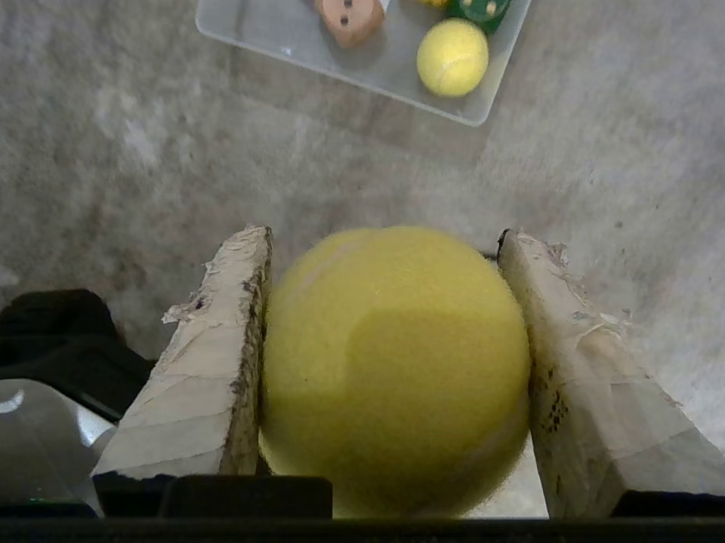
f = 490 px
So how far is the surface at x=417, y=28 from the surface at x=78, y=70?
~34.6 cm
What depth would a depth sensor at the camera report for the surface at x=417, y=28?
~47.0 cm
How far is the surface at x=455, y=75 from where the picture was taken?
~42.8 cm
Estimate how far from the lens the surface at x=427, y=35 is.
~43.7 cm
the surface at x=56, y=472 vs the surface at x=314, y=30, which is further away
the surface at x=314, y=30
